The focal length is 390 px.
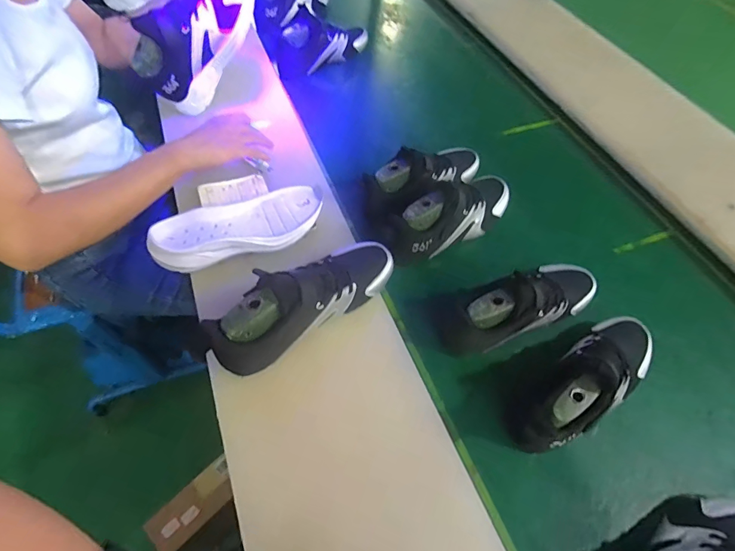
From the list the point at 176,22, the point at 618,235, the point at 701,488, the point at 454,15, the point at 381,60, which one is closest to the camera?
the point at 701,488

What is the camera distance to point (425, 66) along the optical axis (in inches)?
38.01

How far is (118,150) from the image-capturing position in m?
0.69

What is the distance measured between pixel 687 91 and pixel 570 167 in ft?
6.18

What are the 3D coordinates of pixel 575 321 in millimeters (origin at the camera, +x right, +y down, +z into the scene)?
(306, 68, 582)

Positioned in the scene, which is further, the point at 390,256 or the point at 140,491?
the point at 140,491

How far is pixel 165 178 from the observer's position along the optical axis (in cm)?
53.1

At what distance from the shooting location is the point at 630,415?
514 mm

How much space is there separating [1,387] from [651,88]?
1.88 m

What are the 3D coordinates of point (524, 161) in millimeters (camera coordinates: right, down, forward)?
(306, -222, 770)

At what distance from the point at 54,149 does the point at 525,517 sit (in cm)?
80.8

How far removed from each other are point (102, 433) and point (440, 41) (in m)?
1.37

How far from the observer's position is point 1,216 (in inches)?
16.77

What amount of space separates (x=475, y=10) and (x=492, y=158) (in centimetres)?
61.2

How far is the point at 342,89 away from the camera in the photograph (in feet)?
2.95

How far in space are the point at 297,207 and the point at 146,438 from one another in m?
0.92

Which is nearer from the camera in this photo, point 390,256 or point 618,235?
point 390,256

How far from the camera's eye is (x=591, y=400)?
431 millimetres

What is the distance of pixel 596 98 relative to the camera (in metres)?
0.88

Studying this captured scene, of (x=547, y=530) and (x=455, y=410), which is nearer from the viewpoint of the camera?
(x=547, y=530)

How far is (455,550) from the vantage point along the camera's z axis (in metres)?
0.39

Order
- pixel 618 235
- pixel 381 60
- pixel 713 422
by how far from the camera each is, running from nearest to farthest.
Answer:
pixel 713 422
pixel 618 235
pixel 381 60

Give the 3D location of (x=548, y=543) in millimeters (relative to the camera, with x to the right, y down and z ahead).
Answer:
(199, 294, 433)
